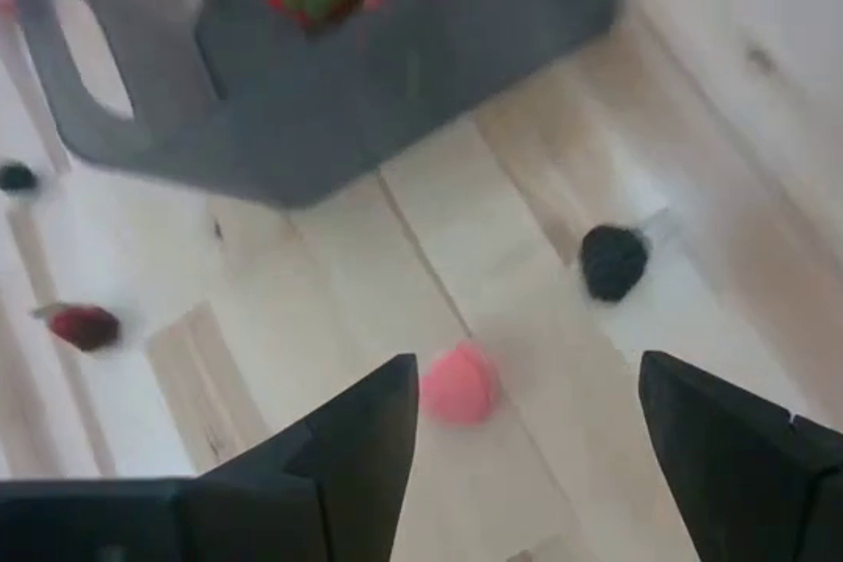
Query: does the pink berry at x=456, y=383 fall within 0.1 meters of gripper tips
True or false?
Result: True
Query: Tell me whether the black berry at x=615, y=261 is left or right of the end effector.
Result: My answer: right.
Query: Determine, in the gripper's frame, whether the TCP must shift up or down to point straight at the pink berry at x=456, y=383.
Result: Move down.
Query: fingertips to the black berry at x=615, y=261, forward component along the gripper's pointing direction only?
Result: Close to 6.7 centimeters.
